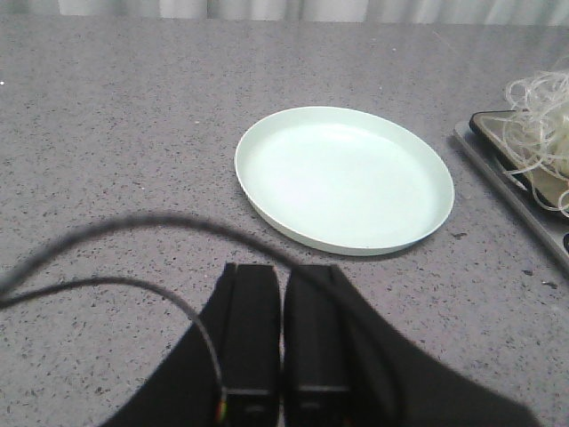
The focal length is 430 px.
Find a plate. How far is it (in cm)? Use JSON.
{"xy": [345, 177], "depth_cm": 38.4}
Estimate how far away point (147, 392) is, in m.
0.068
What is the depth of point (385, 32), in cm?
65.7
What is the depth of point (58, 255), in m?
0.294
